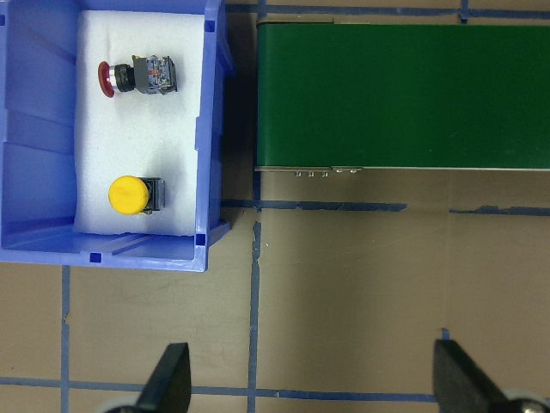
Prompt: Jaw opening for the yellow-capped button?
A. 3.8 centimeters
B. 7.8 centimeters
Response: A. 3.8 centimeters

